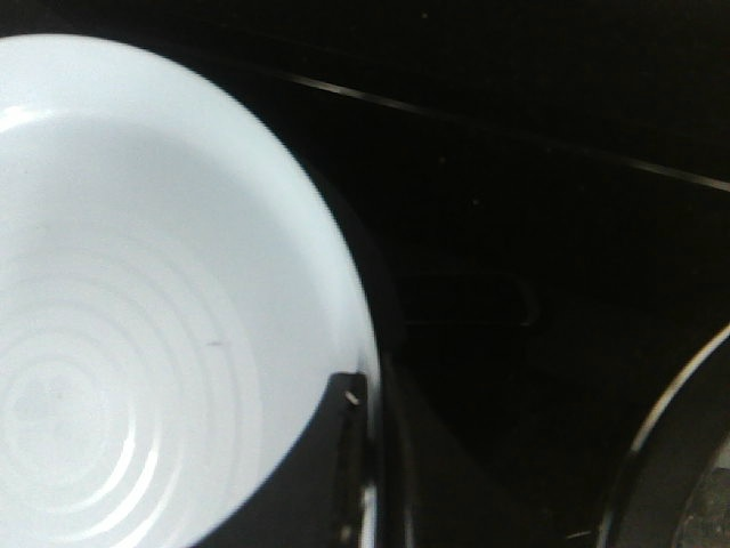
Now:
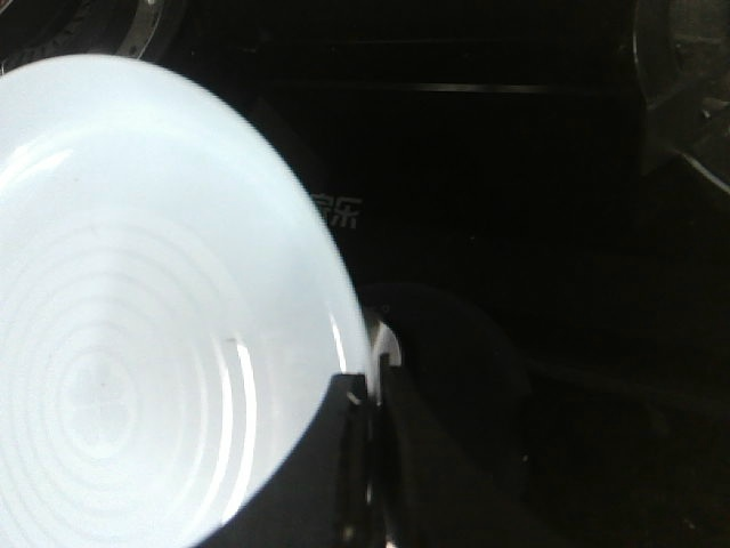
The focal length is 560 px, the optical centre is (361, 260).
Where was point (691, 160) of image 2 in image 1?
out of view
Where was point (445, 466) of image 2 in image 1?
on the gripper
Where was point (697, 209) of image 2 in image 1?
out of view
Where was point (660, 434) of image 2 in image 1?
out of view
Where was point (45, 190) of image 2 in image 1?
out of view
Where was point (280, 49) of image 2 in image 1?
out of view
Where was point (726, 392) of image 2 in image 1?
out of view
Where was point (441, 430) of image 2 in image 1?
on the gripper
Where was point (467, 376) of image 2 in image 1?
out of view
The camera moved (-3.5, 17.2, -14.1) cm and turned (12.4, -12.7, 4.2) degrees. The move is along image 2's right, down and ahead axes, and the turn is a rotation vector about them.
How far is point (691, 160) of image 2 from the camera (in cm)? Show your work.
Match in image 1: out of view, so can't triangulate
Depth ≈ 20.8 cm
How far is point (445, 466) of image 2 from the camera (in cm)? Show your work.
Match in image 1: it moves with the camera, so can't triangulate
Depth ≈ 7.8 cm
